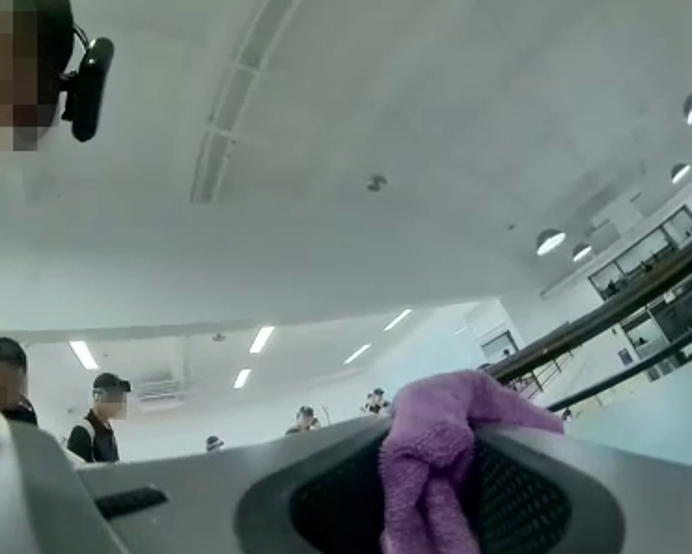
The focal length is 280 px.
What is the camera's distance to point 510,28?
6.405ft

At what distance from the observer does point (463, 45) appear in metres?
2.137

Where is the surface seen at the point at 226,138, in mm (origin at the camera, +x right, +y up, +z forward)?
(-1093, 1177, 2371)

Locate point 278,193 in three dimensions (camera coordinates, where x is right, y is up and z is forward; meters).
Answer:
(-0.781, 0.936, 3.217)

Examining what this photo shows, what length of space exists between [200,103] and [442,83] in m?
2.291

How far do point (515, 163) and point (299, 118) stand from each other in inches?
120.03

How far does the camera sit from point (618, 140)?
3.057m

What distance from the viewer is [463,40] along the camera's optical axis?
6.869 feet

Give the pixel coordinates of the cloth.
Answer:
(433, 521)

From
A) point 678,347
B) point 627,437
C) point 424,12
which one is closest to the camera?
point 627,437

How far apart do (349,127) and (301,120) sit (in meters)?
0.505

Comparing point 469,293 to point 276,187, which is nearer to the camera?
point 276,187

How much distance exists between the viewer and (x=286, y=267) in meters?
2.940

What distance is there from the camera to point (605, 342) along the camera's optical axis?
4.795 m

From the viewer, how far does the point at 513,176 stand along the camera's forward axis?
363.0cm

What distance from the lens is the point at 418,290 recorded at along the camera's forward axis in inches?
145.03

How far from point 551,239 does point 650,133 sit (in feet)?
10.631

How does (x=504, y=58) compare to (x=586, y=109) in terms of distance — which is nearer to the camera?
(x=504, y=58)
